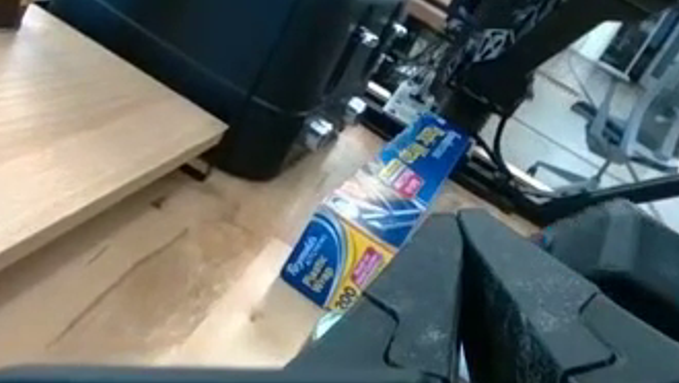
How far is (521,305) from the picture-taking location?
0.234ft

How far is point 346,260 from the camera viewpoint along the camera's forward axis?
417 millimetres

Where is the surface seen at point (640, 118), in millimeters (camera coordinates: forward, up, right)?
(4187, 472, 1967)

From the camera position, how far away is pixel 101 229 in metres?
0.392

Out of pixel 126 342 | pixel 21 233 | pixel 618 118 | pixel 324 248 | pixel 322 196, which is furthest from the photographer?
pixel 618 118

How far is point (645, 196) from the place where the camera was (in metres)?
0.747

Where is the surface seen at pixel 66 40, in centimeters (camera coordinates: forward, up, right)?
(46.2, 10.4, -18.6)

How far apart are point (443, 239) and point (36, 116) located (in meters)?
0.333

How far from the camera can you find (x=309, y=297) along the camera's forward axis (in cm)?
43.2

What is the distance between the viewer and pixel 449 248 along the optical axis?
0.088m

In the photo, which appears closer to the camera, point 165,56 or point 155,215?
point 155,215

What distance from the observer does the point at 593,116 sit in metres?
4.242

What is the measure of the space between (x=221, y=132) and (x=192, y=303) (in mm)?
137

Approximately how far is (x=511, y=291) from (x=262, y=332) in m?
0.322

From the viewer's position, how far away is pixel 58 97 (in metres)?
0.395

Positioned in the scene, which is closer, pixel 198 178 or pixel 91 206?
pixel 91 206

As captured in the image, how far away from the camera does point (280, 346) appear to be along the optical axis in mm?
382

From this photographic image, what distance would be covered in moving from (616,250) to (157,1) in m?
0.422

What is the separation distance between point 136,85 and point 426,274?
413 millimetres

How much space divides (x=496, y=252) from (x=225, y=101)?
423 mm

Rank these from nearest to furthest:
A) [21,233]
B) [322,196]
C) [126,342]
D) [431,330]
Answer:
1. [431,330]
2. [21,233]
3. [126,342]
4. [322,196]

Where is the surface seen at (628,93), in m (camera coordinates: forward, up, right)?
(4.177, 0.633, 1.886)

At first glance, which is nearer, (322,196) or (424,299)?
(424,299)
